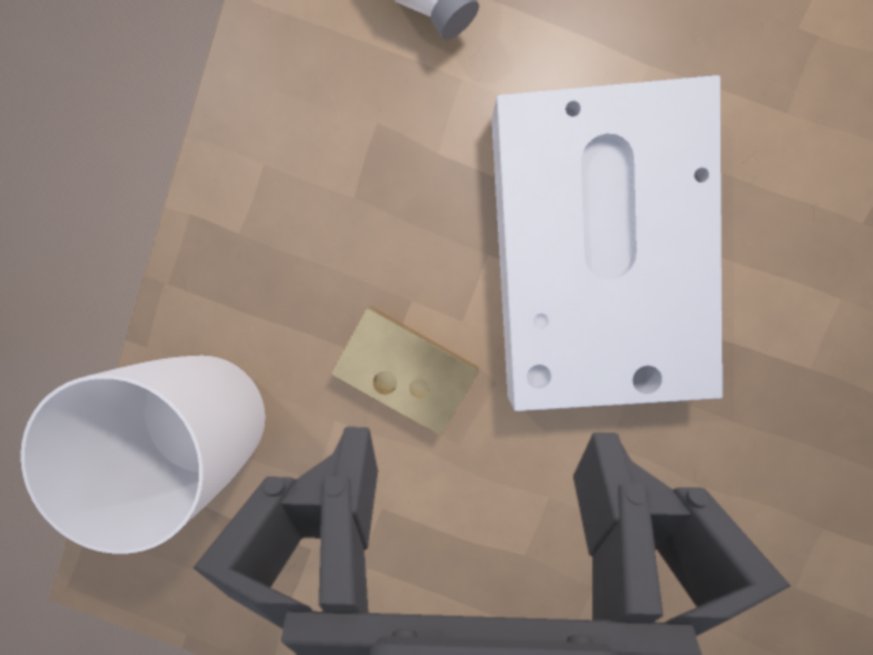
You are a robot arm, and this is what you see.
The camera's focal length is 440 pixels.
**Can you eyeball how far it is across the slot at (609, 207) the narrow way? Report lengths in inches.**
1.4

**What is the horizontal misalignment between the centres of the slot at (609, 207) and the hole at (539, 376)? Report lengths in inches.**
4.8

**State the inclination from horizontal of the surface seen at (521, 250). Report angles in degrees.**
0

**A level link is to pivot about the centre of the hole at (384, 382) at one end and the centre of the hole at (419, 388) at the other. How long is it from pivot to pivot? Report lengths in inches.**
1.0

